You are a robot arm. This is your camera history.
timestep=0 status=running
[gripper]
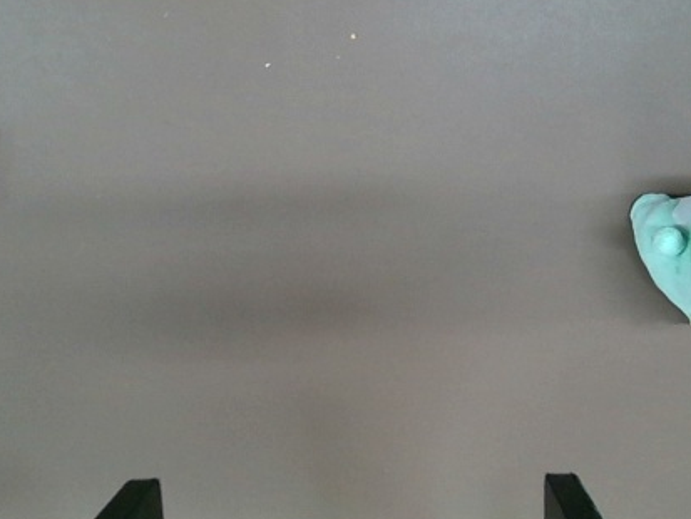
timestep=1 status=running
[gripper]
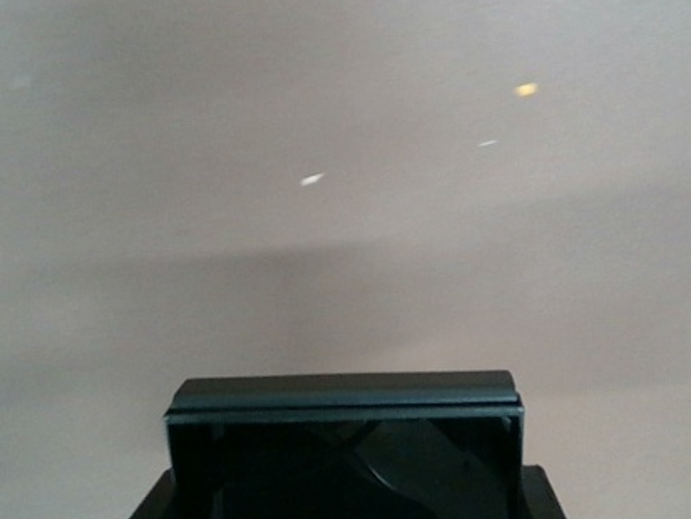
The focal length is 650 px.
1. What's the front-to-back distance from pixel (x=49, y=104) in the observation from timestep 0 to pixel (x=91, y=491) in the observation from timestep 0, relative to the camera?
109 mm
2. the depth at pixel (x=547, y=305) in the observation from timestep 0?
602 mm
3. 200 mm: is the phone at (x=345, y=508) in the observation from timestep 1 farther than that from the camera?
no
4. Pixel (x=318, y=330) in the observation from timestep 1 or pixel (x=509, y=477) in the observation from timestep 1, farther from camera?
pixel (x=318, y=330) in the observation from timestep 1
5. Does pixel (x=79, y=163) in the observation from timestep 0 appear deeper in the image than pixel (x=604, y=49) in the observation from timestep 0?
yes
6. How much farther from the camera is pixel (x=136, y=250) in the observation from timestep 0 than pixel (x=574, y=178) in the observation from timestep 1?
417 mm
